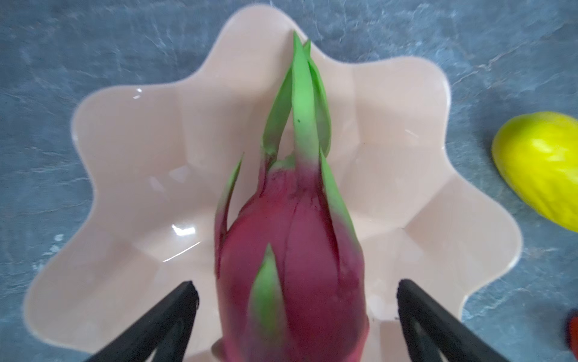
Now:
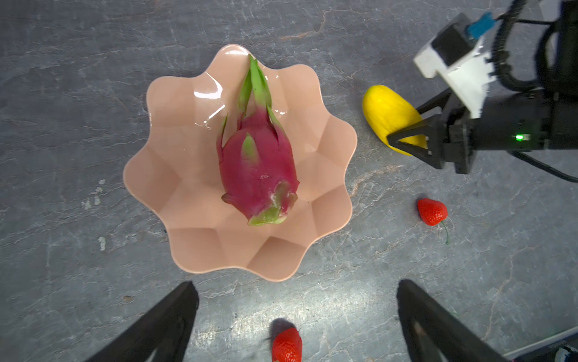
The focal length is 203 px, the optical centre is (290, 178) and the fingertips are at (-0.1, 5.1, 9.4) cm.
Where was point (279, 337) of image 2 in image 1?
out of view
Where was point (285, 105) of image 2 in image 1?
[355, 133]
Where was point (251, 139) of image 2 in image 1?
[274, 274]
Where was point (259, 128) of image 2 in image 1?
[299, 212]
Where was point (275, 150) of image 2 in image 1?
[329, 293]
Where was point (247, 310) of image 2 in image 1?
out of view
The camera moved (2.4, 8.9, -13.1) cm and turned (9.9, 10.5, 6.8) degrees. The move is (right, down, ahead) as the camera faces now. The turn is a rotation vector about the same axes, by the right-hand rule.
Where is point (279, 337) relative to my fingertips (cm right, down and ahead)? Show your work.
In image 1: out of view, so can't triangulate
Estimated depth ≈ 24.8 cm
Right of the camera ≈ -1.4 cm
Down from the camera ≈ 18.1 cm
Offset = (right, down, depth) − fingertips = (-1.4, 18.1, 24.8) − (-0.1, 5.1, 9.4) = (-1.3, 13.0, 15.4) cm
Between the fingers? no
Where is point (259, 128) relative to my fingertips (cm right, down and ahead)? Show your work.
In image 1: (299, 212)
Lens distortion: small
With the camera's turn undone = (299, 212) rotated by (-9.9, -10.5, -6.8) degrees = (268, 251)
Disparity in y = 251 − 128 = 123 px
Pixels from centre = 251 − 178 = 73 px
Depth = (focal length × move down − pixels from centre × move ahead) / disparity = (203 × 8.9 − 73 × (-13.1)) / 123 = (1806.7 − (-956.3)) / 123 = 2763 / 123 = 22.5 cm
Right of the camera ≈ -3.5 cm
Down from the camera ≈ -5.2 cm
Offset = (right, down, depth) − fingertips = (-3.5, -5.2, 22.5) − (-0.1, 5.1, 9.4) = (-3.4, -10.3, 13.1) cm
Between the fingers? no
